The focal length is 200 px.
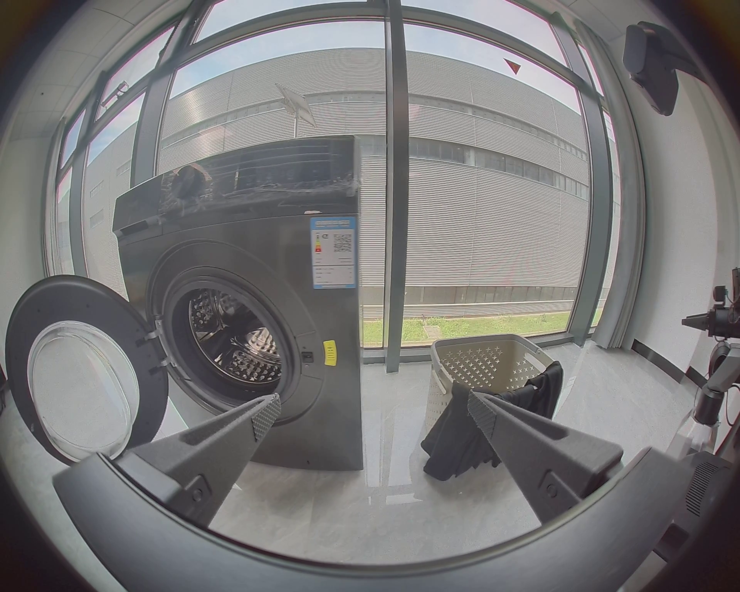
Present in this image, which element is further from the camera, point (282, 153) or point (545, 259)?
point (545, 259)

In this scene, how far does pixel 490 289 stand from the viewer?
104.9cm

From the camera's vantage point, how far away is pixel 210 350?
0.523 m

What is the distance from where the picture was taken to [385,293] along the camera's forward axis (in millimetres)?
952

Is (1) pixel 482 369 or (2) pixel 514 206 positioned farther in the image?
(2) pixel 514 206

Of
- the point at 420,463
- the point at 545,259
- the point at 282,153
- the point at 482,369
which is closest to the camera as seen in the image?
the point at 282,153

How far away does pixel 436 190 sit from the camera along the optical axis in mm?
860

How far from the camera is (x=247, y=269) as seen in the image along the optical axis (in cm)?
30.7

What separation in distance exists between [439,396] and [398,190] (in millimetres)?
749

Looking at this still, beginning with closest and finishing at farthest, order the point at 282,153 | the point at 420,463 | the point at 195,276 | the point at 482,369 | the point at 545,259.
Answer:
the point at 282,153 → the point at 195,276 → the point at 420,463 → the point at 482,369 → the point at 545,259

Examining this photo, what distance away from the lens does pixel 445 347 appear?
64.5 centimetres

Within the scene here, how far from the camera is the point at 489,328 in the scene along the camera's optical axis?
1.134 metres

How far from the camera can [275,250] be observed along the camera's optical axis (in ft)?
0.966

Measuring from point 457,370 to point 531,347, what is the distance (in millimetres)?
282

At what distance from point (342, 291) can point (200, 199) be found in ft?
0.954

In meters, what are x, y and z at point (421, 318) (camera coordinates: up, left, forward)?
(-0.120, -0.290, 1.084)

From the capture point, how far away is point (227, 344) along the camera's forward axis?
573mm

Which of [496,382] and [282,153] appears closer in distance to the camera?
[282,153]

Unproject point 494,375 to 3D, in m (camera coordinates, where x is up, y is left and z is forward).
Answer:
(-0.321, -0.507, 0.701)

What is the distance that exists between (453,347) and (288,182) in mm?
662

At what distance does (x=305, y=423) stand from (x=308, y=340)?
23.6cm

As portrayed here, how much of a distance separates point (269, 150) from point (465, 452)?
0.770 meters

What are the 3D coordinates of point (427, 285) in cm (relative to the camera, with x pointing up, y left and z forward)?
(5.6, -30.3, 102.4)
